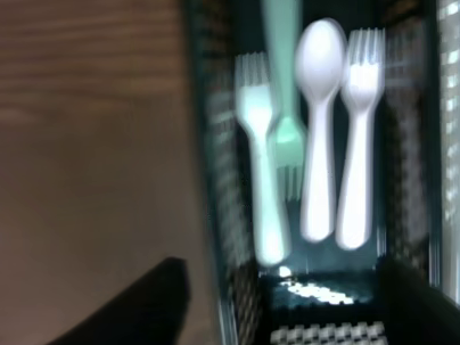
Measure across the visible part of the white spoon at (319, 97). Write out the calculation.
Actual size ~ 16.3 cm
Edges: (319, 21), (319, 240)
Size in the image = 240 - 21 = 219 px
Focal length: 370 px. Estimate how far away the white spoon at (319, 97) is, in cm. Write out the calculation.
Distance = focal length * actual size / size in the image = 370 * 16.3 / 219 = 27.5 cm
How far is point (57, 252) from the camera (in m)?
0.306
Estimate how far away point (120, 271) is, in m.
0.306
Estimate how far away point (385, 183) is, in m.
0.277
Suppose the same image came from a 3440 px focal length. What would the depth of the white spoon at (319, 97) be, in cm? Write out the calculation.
Distance = focal length * actual size / size in the image = 3440 * 16.3 / 219 = 256.0 cm
